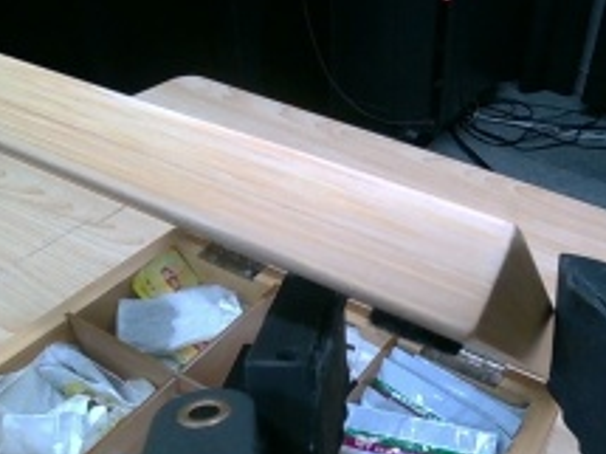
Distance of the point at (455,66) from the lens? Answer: Around 70.7 in.
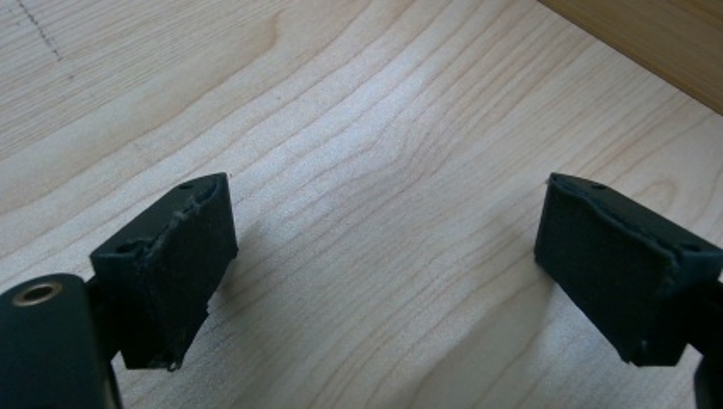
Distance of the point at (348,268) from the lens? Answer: Around 3.8 in.
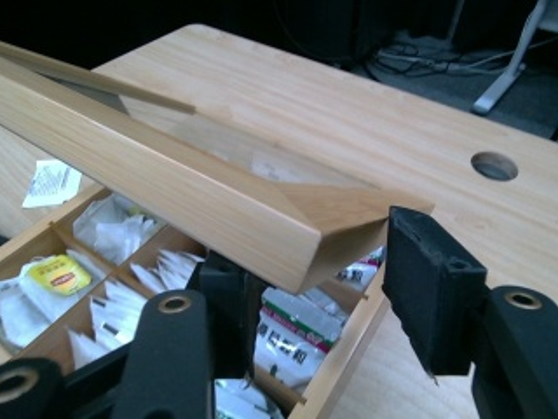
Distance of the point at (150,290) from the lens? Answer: Around 9.1 in.
